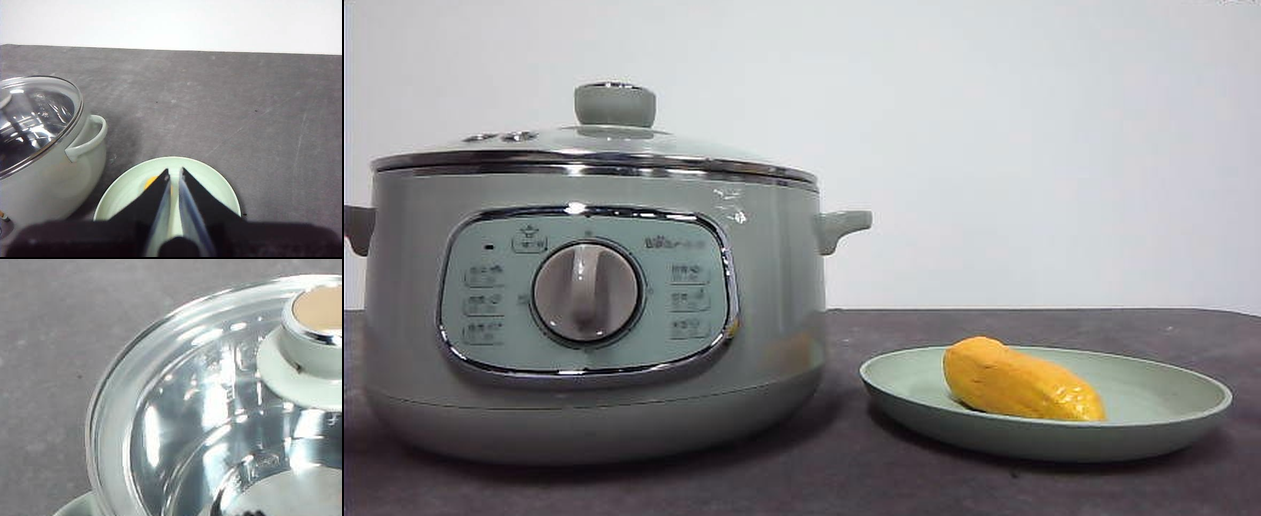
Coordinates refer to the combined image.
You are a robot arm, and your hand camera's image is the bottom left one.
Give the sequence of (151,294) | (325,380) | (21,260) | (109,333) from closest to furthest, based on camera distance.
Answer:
(325,380), (109,333), (151,294), (21,260)

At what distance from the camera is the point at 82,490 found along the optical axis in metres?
0.435

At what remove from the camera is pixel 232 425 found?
13.67 inches

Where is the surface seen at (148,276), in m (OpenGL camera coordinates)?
(-0.025, 0.131, -0.674)

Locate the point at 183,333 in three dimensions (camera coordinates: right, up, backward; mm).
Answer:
(8, 33, -338)

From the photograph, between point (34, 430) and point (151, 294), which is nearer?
point (34, 430)

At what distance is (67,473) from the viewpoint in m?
0.451

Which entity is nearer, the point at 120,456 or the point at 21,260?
the point at 120,456

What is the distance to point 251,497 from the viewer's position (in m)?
0.327

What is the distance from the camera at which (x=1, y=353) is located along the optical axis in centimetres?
58.9

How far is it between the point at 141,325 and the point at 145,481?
1.107 ft

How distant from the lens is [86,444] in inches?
10.73

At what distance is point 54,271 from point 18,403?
0.238 m

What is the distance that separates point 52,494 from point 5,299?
1.016ft

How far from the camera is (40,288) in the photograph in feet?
2.223

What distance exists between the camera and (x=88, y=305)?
0.640 meters

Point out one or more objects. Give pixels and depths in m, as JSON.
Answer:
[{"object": "lid", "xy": [337, 456], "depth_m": 0.326}]

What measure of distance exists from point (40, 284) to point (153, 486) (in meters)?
0.458
